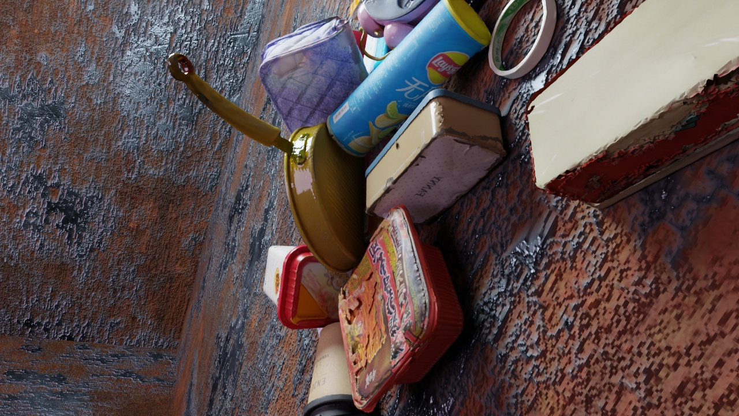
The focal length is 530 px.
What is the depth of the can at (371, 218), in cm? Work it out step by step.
Endpoints: (381, 139), (367, 243)
Real size ≈ 13.6 cm
Size in pixels = √((381 − 367)² + (243 − 139)²) = 105 px
Distance = focal length × real size ÷ size in pixels = 530 × 13.6 ÷ 105 = 68.6 cm
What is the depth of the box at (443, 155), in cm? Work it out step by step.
Endpoints: (477, 100), (382, 217)
Real size ≈ 15.9 cm
Size in pixels = √((477 − 382)² + (217 − 100)²) = 151 px
Distance = focal length × real size ÷ size in pixels = 530 × 15.9 ÷ 151 = 55.8 cm
